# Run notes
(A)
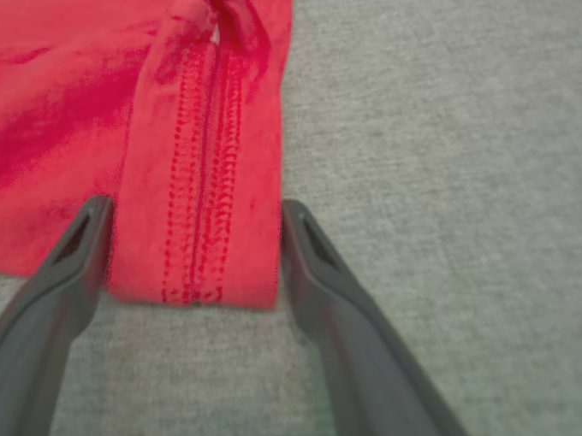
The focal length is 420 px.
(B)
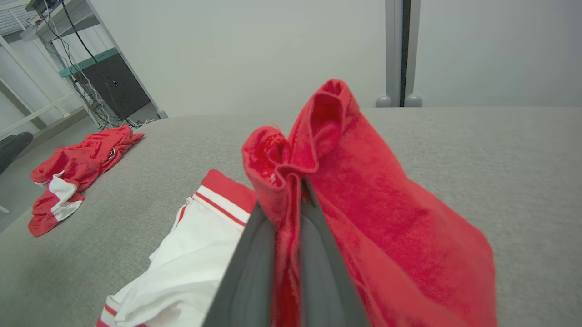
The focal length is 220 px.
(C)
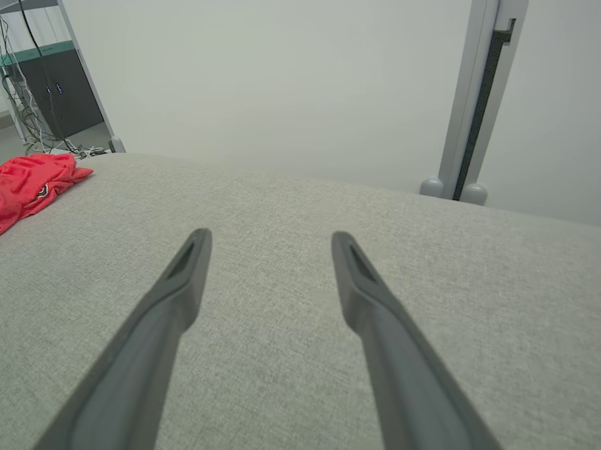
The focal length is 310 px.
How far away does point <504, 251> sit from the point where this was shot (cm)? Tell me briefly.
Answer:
Relative to the camera, point <504, 251> sits at a depth of 25.7 centimetres.
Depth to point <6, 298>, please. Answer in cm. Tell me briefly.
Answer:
Along the camera's viewing axis, point <6, 298> is 23.3 centimetres out.
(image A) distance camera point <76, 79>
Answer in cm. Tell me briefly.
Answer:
Seen from the camera, point <76, 79> lies at a depth of 11.1 centimetres.
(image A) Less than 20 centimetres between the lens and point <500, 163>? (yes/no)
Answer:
yes
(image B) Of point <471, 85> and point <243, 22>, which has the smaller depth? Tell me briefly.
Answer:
Comparing point <471, 85> and point <243, 22>, the smaller distance from the camera belongs to point <471, 85>.
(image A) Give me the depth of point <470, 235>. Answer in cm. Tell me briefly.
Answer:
From where the picture was taken, point <470, 235> is about 10.7 centimetres away.
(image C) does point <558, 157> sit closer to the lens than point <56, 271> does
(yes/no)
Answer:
no
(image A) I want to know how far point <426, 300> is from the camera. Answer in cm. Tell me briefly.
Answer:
Along the camera's viewing axis, point <426, 300> is 9.9 centimetres out.
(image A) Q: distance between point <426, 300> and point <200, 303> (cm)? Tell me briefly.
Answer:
Taking depth into account, point <426, 300> and point <200, 303> are 5.0 centimetres apart.
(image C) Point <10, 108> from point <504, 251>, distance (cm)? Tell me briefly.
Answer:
The straight-line distance between point <10, 108> and point <504, 251> is 249.6 centimetres.
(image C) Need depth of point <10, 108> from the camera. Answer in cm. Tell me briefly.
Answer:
Point <10, 108> appears at a camera distance of 165.3 centimetres.
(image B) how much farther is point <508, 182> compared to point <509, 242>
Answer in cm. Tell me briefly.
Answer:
The distance from the camera to point <508, 182> exceeds that to point <509, 242> by 3.5 centimetres.
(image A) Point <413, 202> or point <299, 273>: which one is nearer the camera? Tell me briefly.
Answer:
Of point <413, 202> and point <299, 273>, the lower depth value goes to point <299, 273>.
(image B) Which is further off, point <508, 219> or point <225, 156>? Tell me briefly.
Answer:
Of point <508, 219> and point <225, 156>, the more remote from the camera is point <225, 156>.
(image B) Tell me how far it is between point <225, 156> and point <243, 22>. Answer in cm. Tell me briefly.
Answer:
As the crow flies, point <225, 156> to point <243, 22> is 47.9 centimetres.
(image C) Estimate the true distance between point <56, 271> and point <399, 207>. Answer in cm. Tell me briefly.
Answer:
The actual distance between point <56, 271> and point <399, 207> is close to 33.3 centimetres.
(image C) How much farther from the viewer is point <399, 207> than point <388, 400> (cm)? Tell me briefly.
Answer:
From the camera, point <399, 207> is more distant than point <388, 400> by 25.5 centimetres.
